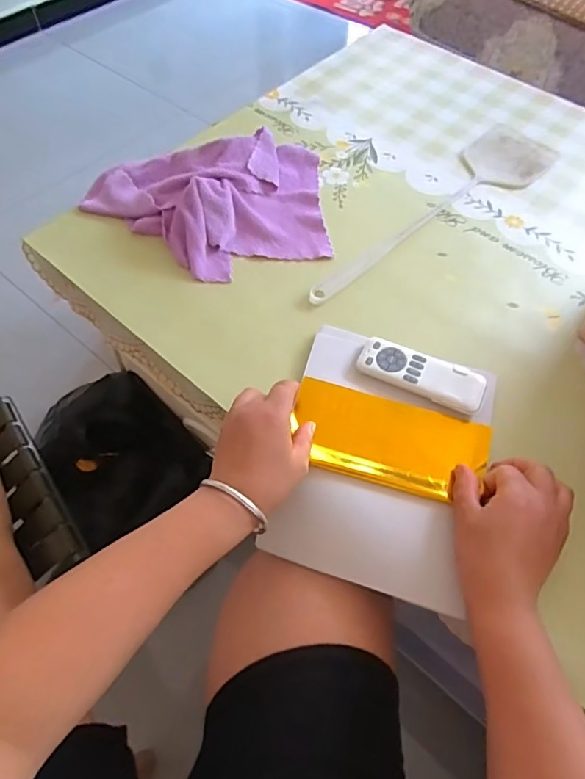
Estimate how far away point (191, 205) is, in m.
0.601
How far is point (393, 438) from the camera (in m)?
0.477
